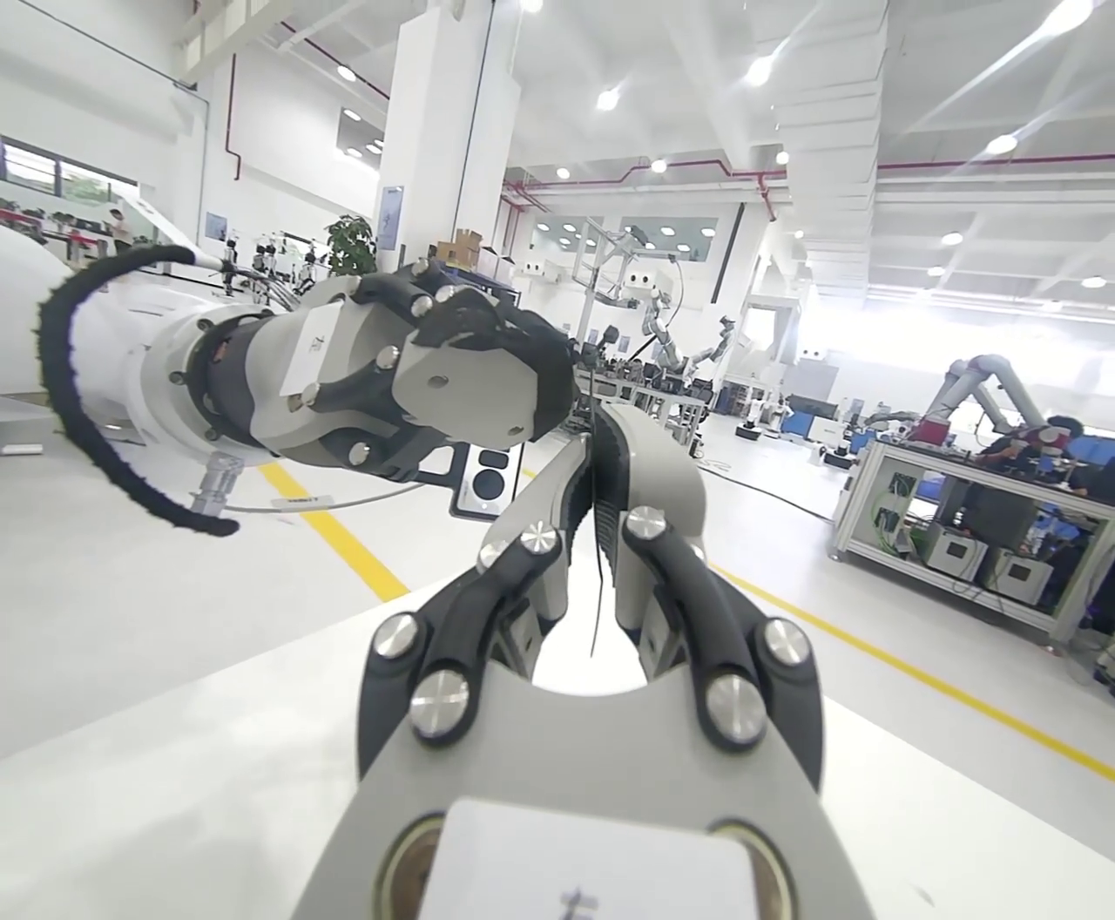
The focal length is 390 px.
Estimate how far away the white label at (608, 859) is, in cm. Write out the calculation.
Real size ≈ 3.6 cm
Edges: (435, 859), (748, 859)
Size in the image = 748 - 435 = 313 px
Distance = focal length × real size / size in the image = 390 × 3.6 / 313 = 4.5 cm
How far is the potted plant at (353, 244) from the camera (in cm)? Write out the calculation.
Real size ≈ 52.0 cm
Edges: (329, 246), (374, 243)
Size in the image = √((374 - 329)² + (246 - 243)²) = 45 px
Distance = focal length × real size / size in the image = 390 × 52.0 / 45 = 450.7 cm
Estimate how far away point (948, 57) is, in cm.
380.4
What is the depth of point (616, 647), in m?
0.478
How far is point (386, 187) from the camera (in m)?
4.535
